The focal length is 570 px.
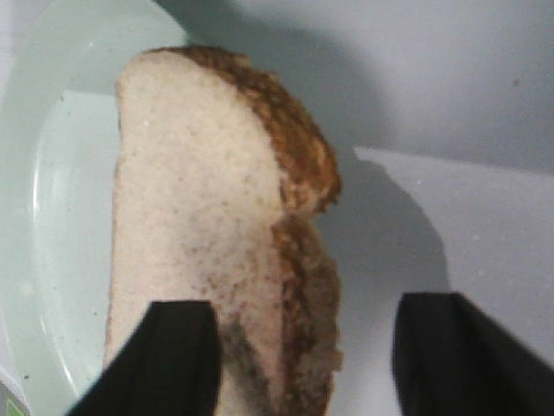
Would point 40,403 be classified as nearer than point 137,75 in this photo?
No

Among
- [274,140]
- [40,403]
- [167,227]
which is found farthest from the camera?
[40,403]

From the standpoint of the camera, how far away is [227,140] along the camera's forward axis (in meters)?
0.12

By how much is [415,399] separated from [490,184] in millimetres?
50

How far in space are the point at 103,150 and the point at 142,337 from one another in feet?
0.48

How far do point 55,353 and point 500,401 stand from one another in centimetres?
22.9

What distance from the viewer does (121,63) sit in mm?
209

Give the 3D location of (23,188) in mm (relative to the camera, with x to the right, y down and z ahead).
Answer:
(-116, -9, 266)

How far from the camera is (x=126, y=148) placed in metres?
0.16

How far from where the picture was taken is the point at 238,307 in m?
0.12

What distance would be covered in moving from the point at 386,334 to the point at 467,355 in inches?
1.99

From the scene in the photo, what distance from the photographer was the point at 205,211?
132 millimetres

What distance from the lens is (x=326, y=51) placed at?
5.80 inches

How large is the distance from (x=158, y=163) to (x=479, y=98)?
0.08m

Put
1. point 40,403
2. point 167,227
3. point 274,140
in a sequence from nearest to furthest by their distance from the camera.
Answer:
point 274,140
point 167,227
point 40,403

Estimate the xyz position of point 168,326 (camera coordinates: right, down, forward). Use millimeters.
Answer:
(-19, 21, 101)

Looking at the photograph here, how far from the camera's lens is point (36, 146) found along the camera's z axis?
259 mm

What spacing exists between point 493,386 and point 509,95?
0.203ft

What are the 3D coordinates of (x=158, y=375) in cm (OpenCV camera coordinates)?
(-1.8, 2.5, 8.8)

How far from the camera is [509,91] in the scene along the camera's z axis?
0.382 feet

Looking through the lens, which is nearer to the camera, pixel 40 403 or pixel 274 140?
pixel 274 140

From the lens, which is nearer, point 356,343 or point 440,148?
point 440,148

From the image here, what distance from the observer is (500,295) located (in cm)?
12.2
